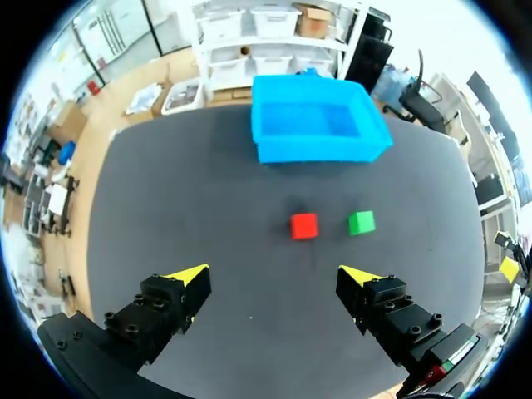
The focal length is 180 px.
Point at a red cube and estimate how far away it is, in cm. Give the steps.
Pixel: (303, 224)
Opposite edges: (303, 214), (305, 239)
Span in pixels = √((305 − 303)² + (239 − 214)²) = 25 px
True span ≈ 3.4 cm
Depth = focal length × true span / span in pixels = 180 × 3.4 / 25 = 24.5 cm
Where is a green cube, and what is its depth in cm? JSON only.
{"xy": [361, 220], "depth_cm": 23.6}
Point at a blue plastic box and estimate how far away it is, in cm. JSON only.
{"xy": [307, 118], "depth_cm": 32.1}
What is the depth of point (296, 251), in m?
0.248
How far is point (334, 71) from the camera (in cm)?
118.3
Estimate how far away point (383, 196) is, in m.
0.280
